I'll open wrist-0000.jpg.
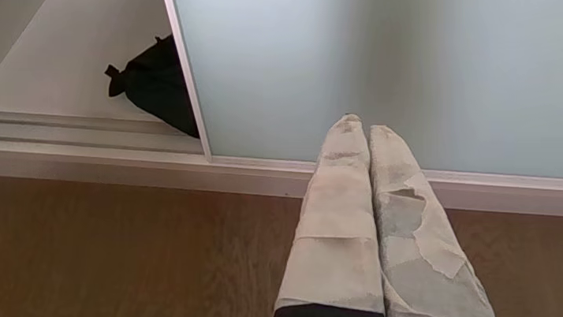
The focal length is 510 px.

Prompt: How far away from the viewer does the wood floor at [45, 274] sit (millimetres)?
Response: 857 mm.

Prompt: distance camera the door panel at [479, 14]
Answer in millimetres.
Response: 617 mm.

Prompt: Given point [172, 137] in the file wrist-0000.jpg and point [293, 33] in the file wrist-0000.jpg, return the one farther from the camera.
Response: Point [172, 137] in the file wrist-0000.jpg.

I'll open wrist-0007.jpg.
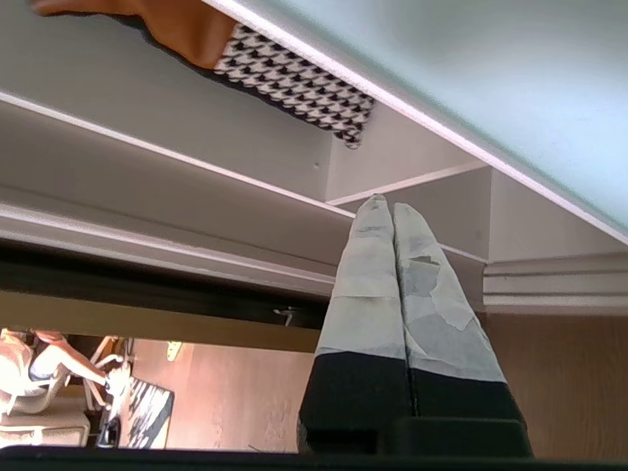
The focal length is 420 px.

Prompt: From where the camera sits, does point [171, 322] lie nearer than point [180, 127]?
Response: Nope.

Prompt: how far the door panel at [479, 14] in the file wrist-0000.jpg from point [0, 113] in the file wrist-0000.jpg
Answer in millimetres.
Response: 854 mm.

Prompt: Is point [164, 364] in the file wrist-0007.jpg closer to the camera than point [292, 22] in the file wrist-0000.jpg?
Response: Nope.

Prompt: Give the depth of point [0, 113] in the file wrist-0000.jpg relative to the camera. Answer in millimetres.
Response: 979 mm.

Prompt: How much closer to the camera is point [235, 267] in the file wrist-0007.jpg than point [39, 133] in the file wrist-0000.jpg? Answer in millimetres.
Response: 334 mm.

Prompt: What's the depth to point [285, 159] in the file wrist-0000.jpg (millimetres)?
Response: 881 mm.

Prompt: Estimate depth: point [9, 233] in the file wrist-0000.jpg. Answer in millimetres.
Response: 906 mm.

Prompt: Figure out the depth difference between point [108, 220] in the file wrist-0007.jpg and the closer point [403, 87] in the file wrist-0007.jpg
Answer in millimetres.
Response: 290 mm.

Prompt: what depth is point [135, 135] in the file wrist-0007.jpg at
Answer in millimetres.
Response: 507 mm.

